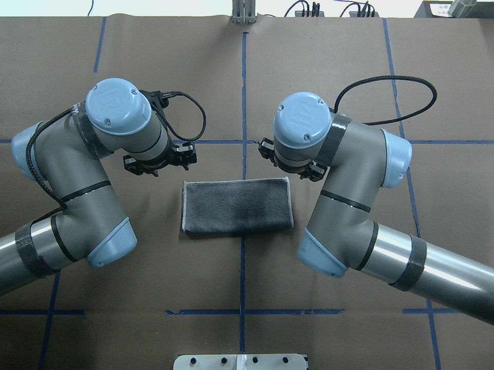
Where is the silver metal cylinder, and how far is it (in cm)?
(459, 8), 108.2 cm
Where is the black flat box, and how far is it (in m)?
(427, 9), 1.113 m
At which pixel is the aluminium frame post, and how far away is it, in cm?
(243, 11), 99.0 cm
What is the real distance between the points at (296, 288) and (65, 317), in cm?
48.6
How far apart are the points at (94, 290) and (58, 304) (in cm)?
7.7
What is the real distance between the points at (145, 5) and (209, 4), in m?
0.211
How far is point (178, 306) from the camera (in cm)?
76.0
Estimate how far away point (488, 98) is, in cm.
94.4
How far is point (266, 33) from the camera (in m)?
1.023
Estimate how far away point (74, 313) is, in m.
0.751
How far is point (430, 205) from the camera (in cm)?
84.0
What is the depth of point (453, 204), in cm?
84.6
